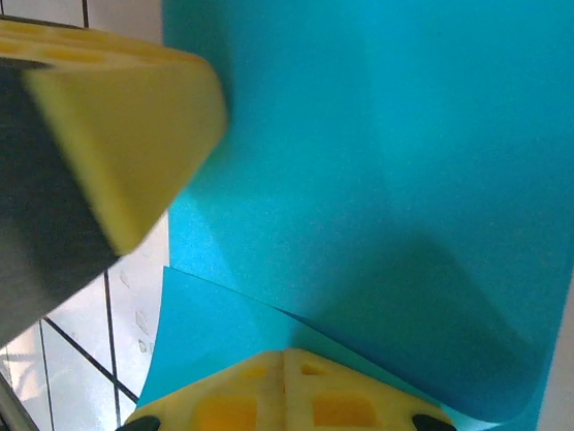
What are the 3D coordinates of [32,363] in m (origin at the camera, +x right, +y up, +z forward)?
(-0.170, -0.099, 0.264)

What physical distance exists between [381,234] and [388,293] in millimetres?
11

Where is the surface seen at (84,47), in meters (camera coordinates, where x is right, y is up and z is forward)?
(-0.041, 0.034, 0.080)

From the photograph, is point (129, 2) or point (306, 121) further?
point (129, 2)

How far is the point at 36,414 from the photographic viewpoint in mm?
278

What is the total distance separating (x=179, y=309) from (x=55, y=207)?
63mm

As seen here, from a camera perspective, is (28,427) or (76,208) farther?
(28,427)

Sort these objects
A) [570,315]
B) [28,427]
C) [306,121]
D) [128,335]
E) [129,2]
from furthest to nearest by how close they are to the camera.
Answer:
[28,427], [128,335], [129,2], [306,121], [570,315]

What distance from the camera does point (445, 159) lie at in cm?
6.4

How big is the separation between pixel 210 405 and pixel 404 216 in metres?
0.047

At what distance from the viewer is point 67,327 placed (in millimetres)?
203

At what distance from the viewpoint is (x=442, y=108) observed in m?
0.063

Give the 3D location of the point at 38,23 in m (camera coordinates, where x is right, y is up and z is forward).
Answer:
(-0.061, 0.047, 0.098)

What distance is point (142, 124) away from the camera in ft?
0.236

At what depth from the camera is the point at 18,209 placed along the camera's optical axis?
0.064 meters

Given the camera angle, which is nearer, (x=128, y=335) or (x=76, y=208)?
(x=76, y=208)

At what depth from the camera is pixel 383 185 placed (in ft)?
0.236

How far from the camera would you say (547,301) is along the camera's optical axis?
0.058 metres

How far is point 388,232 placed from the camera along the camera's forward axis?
0.238 ft

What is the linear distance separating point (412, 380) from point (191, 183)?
73mm

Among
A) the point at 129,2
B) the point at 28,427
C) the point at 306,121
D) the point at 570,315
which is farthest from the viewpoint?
the point at 28,427

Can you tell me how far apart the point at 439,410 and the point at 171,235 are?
0.087m

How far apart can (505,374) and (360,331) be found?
25 millimetres
